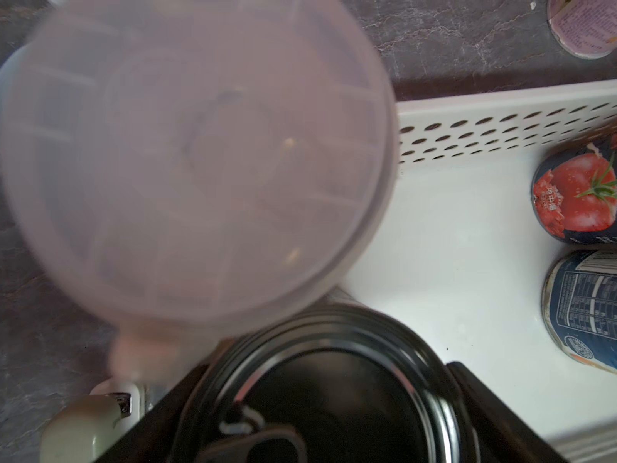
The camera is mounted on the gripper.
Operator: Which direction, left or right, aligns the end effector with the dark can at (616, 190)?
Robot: right
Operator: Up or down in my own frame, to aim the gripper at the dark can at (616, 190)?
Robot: up
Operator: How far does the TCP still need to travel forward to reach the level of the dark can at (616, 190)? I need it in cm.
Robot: 8.7
